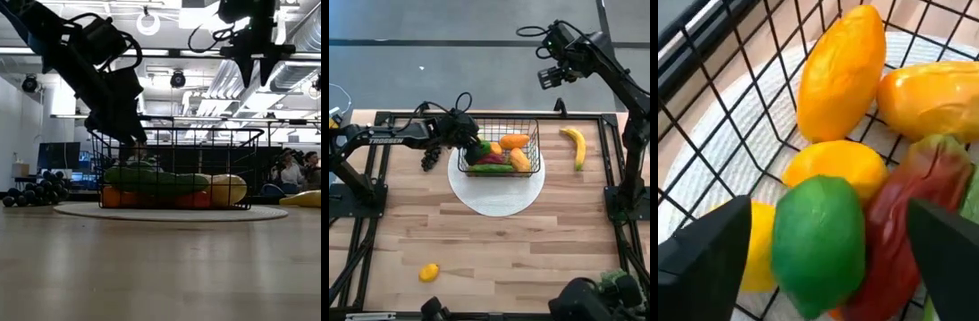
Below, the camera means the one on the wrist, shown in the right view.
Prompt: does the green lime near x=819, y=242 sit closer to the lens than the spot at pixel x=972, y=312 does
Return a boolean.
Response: false

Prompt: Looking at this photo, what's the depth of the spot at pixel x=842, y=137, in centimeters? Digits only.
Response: 23.3

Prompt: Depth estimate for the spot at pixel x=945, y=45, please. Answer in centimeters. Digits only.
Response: 26.6

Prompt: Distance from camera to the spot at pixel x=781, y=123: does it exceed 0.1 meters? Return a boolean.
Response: true

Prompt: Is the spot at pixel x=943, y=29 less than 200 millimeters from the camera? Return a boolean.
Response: false

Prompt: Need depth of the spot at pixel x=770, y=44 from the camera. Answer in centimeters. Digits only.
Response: 28.9

